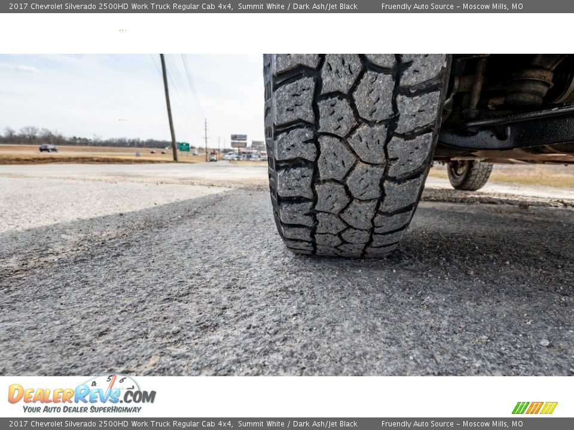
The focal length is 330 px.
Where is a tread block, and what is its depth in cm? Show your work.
Position in the image: (375, 96)
Edge pixels: (373, 120), (376, 72)
Size in the image = √((376 − 373)² + (120 − 72)²) = 48 px
Real size ≈ 7.1 cm
Depth = focal length × real size ÷ size in the image = 330 × 7.1 ÷ 48 = 48.8 cm
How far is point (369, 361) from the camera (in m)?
0.411
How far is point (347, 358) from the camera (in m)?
0.416
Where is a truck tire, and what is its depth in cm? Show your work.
Position in the image: (350, 147)
Edge pixels: (321, 254), (375, 54)
Size in the image = √((375 − 321)² + (254 − 54)²) = 207 px
Real size ≈ 32.6 cm
Depth = focal length × real size ÷ size in the image = 330 × 32.6 ÷ 207 = 52.0 cm
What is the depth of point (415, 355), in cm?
42.1
